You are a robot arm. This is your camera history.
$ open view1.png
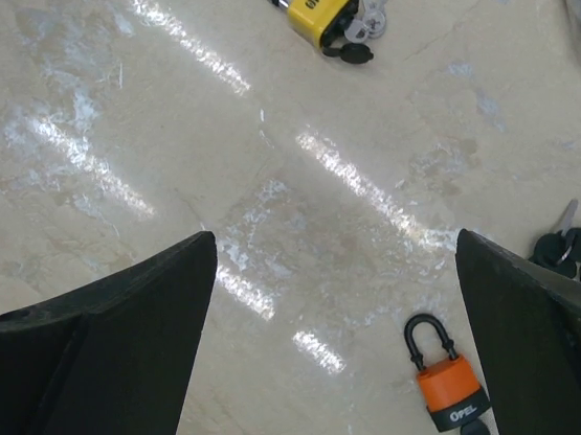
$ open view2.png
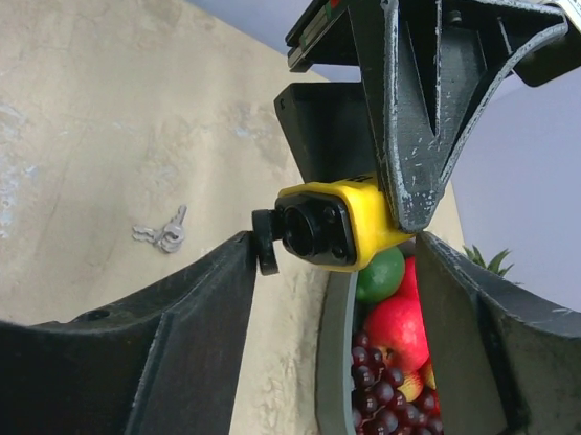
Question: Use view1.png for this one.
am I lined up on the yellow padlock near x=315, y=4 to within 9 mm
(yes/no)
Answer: No

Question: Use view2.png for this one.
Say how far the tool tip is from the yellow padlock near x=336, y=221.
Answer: 22 mm

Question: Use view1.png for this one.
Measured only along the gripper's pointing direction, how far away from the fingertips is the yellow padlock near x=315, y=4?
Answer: 211 mm

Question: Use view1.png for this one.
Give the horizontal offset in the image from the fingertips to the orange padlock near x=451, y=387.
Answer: Right: 86 mm

